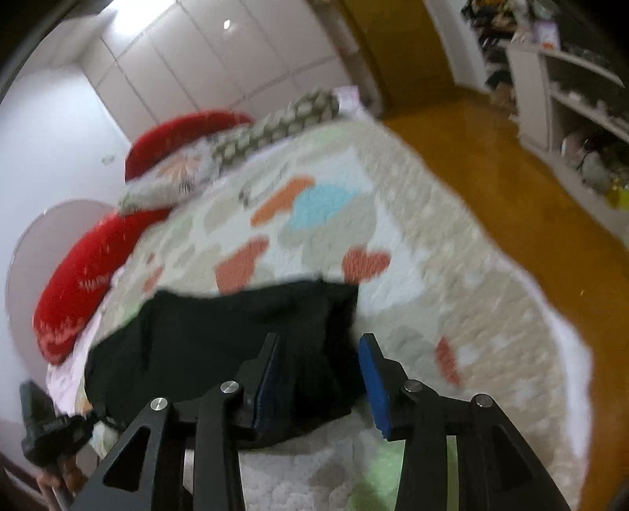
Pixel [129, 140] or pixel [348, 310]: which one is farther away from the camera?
Pixel [129, 140].
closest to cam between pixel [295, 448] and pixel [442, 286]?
Pixel [295, 448].
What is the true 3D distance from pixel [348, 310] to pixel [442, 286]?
Approximately 75 millimeters.
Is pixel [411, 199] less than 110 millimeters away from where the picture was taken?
No.
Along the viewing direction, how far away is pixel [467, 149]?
Approximately 1141 millimeters.
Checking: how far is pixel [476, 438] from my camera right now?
Approximately 49 millimeters.
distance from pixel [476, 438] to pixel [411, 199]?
Approximately 242 millimeters.
